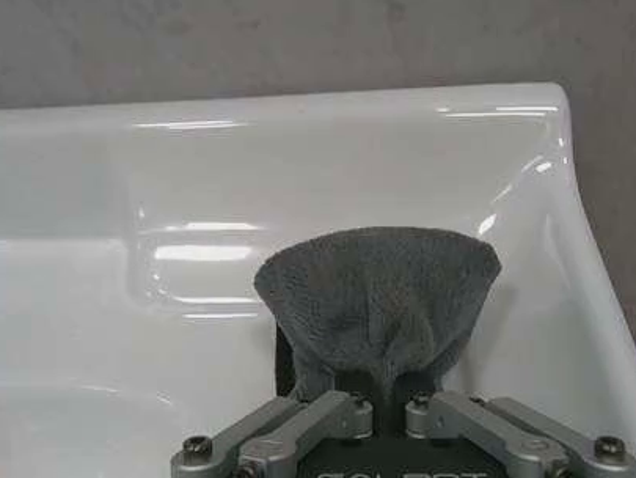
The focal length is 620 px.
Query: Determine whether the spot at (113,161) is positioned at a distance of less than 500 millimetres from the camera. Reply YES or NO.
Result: YES.
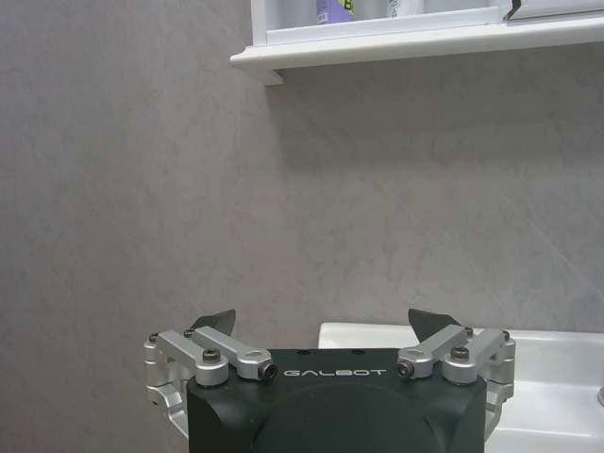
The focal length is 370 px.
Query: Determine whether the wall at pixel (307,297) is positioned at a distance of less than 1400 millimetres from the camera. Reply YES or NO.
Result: YES.
